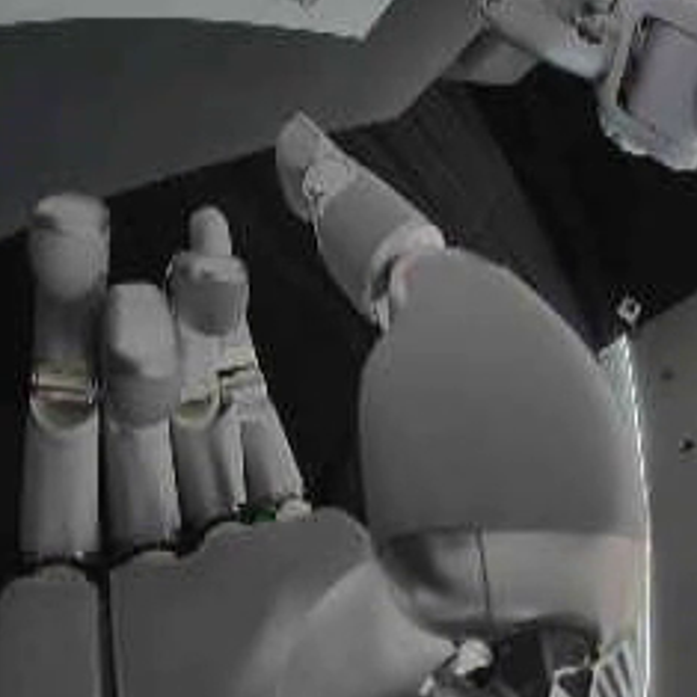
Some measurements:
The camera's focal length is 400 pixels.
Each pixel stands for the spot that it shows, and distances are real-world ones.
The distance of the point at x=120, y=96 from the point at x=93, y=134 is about 2.9 centimeters.
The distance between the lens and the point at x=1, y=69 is 12.0 centimeters.
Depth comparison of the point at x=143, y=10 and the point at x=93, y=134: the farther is the point at x=93, y=134.
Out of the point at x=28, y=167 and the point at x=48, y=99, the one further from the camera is the point at x=28, y=167.
